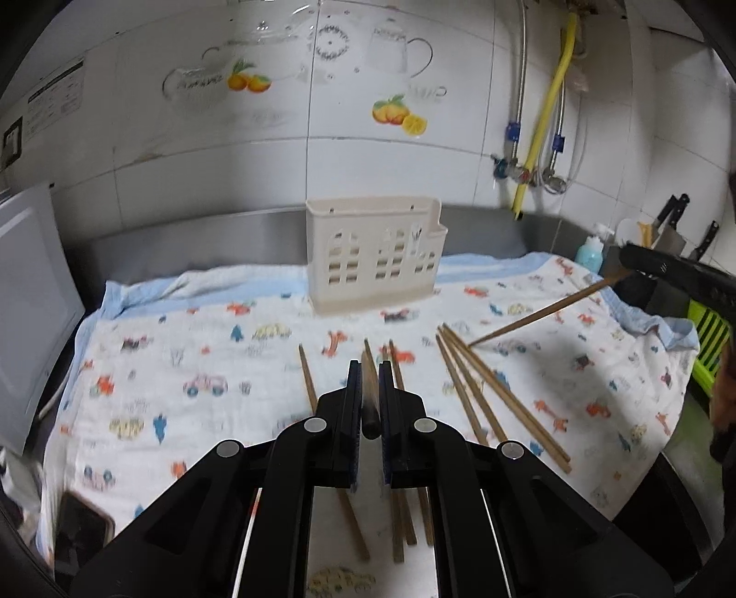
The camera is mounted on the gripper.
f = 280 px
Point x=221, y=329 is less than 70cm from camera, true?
yes

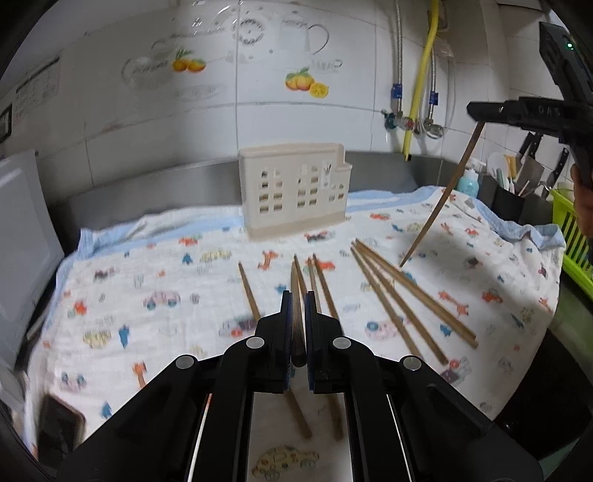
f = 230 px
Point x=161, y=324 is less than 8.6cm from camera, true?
no

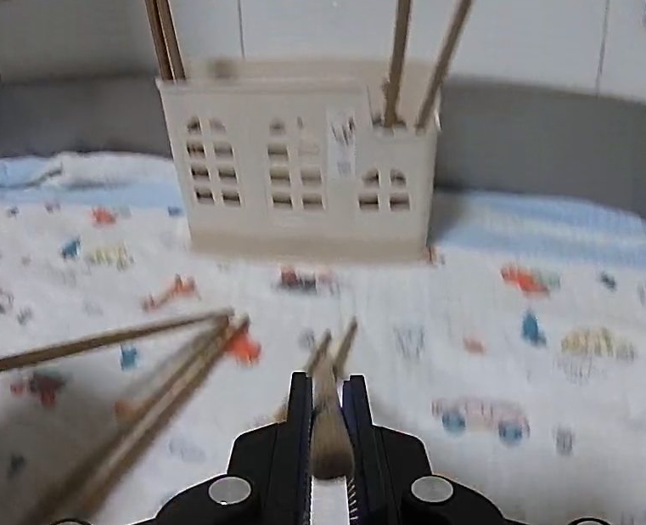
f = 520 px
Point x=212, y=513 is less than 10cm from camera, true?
yes

